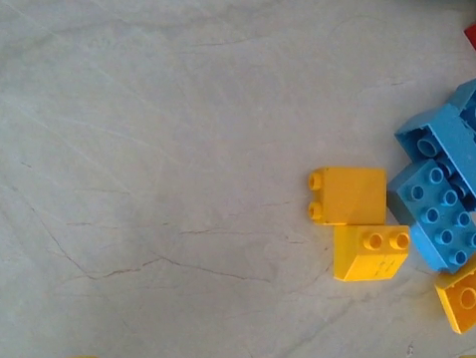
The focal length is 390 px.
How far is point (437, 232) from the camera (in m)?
0.226
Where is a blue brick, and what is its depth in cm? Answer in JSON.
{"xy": [423, 202], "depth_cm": 22.4}
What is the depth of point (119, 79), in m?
0.192
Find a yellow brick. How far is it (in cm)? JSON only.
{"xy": [351, 194], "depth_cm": 21.5}
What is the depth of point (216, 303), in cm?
21.0
